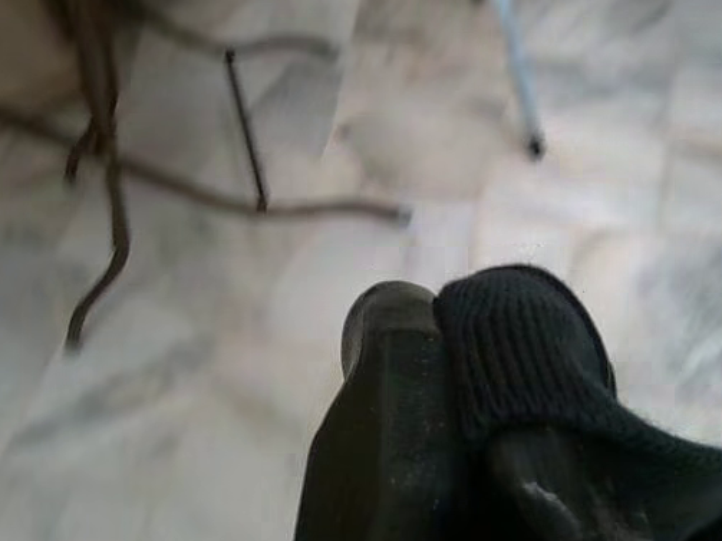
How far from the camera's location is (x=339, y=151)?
105.8cm

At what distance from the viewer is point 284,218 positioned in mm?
1022

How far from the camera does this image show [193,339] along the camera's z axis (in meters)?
0.959

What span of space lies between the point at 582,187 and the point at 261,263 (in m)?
0.529

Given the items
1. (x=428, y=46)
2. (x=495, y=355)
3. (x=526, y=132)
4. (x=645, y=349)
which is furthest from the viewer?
(x=428, y=46)

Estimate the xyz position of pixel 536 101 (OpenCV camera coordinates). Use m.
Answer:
(0.299, -0.288, 0.973)

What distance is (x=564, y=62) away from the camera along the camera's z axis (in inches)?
39.08

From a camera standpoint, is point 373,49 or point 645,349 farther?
point 373,49

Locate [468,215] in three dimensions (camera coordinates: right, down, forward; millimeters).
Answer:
(170, -86, 910)

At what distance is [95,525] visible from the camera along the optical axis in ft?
2.860

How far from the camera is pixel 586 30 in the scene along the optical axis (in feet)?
3.318

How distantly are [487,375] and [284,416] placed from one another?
32.23 inches

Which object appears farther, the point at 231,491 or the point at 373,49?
the point at 373,49

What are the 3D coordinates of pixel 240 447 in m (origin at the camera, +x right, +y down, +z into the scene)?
(-0.171, 0.253, 0.851)

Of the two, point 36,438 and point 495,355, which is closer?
point 495,355

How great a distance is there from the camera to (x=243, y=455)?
2.771 feet

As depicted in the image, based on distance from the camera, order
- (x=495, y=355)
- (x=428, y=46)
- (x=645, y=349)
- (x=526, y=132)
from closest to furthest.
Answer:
(x=495, y=355), (x=645, y=349), (x=526, y=132), (x=428, y=46)

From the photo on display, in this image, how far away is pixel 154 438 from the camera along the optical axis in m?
0.900

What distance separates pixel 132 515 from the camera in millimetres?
861

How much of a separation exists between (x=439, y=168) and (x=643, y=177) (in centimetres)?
31.9

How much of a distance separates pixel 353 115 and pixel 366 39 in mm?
206

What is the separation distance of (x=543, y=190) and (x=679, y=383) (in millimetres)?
347

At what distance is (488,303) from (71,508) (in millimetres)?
997
